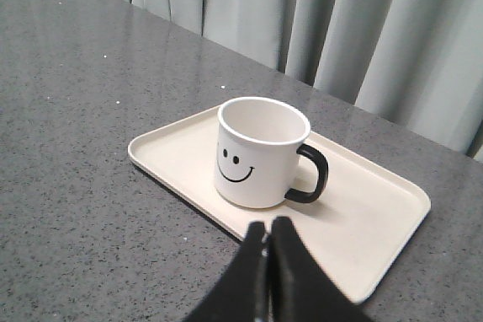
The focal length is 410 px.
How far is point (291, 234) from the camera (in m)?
0.101
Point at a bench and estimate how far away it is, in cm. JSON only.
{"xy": [76, 198], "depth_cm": 40.2}
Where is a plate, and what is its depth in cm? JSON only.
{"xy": [370, 239], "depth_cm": 42.2}
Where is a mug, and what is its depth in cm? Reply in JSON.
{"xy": [257, 151], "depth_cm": 38.0}
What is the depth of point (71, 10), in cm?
82.9
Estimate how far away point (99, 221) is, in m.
0.382
